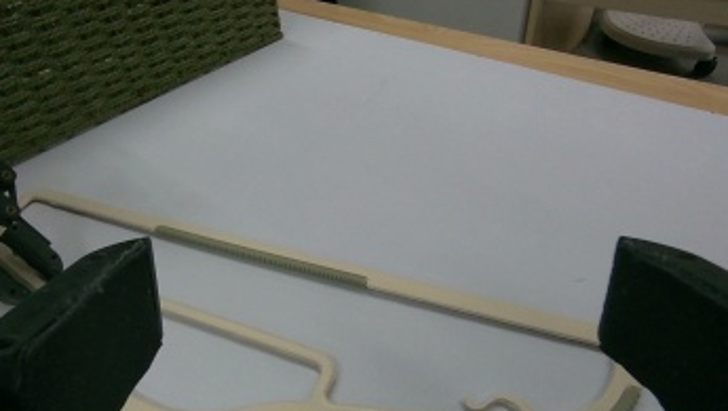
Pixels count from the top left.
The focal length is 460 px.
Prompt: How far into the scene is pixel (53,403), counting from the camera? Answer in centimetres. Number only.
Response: 5.8

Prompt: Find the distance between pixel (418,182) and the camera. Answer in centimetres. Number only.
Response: 32.1

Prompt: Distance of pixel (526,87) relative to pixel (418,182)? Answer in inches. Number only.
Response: 6.4

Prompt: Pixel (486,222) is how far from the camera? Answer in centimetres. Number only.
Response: 28.7

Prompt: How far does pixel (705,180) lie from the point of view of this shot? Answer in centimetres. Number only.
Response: 30.6

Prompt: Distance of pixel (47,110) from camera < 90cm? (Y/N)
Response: Y.

